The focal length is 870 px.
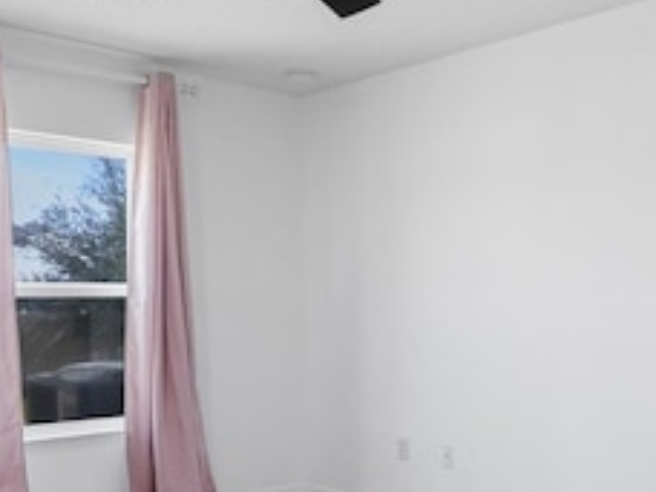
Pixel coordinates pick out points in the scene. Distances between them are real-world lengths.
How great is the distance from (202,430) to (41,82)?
208cm

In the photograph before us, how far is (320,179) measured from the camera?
5.54 m

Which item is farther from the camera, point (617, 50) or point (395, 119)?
point (395, 119)

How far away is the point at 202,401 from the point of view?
16.8 feet

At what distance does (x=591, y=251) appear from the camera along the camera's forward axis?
4010 mm

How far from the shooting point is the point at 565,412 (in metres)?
4.06

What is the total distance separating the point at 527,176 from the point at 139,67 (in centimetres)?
222

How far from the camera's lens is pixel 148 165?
4842 mm

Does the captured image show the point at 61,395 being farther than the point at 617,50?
Yes

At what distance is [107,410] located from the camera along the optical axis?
487 cm

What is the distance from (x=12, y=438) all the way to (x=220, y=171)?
1.96m

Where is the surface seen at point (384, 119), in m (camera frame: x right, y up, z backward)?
(0.34, 0.73, -5.15)

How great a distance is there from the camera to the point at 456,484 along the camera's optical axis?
4.57 metres

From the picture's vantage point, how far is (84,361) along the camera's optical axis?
4831 millimetres

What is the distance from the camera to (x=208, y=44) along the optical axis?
4644mm

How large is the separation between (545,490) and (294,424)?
1.88m

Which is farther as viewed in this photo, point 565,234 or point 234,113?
point 234,113

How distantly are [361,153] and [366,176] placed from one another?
0.15 m

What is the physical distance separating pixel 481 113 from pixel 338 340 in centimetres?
169

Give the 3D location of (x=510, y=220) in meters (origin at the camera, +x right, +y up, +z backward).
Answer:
(0.94, 0.12, -4.39)

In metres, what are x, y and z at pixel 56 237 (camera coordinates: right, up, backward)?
(-1.46, 0.03, -4.81)
